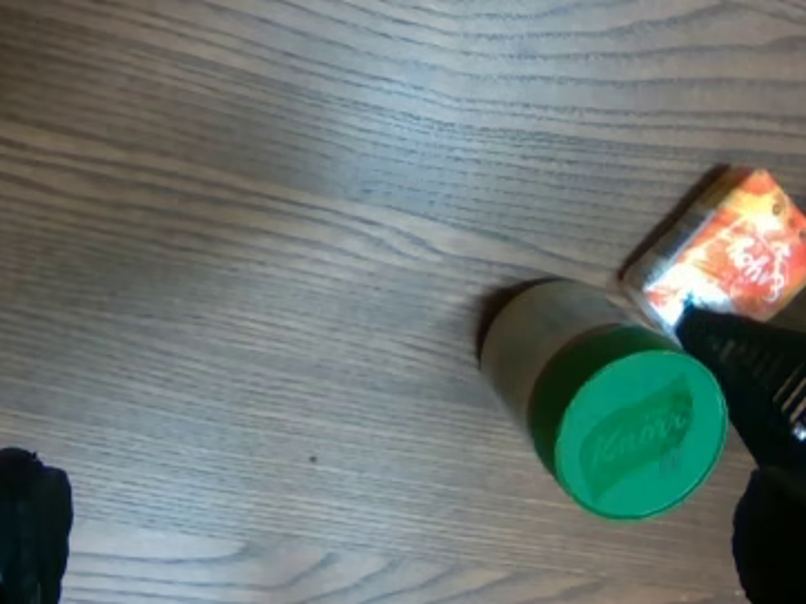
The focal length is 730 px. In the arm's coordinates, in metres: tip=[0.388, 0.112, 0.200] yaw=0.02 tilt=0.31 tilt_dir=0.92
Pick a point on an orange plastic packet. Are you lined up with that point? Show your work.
Orange plastic packet: at (740, 252)
Where the gripper would land: (292, 216)
Gap right in the picture ≈ 0.186 m
Gap up in the picture ≈ -0.015 m
Picture right, in the arm's axes = (cos(yaw), sin(yaw)) = (cos(0.02), sin(0.02)) = (1.000, 0.020)
Picture up, in the arm's axes = (-sin(yaw), cos(yaw)) = (-0.020, 1.000)
Move = gap right × picture right + gap up × picture up = 0.186 × (1.000, 0.020) + (-0.015) × (-0.020, 1.000) = (0.186, -0.011) m
New position = tip + move = (0.388, 0.112) + (0.186, -0.011) = (0.574, 0.101) m
Distance to move = √(0.186² + (-0.011)²) = 0.186 m
Lined up (within 0.02 m)? 0.186 ≥ 0.02, so no
